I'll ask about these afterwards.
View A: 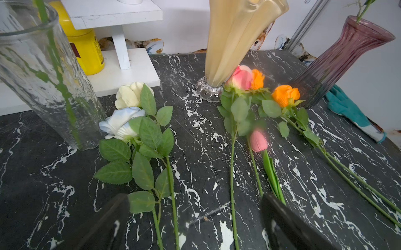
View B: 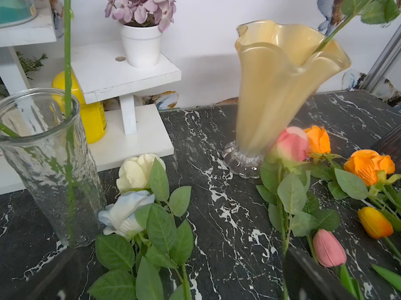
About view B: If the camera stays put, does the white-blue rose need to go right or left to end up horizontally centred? Right.
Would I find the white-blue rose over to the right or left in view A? Left.
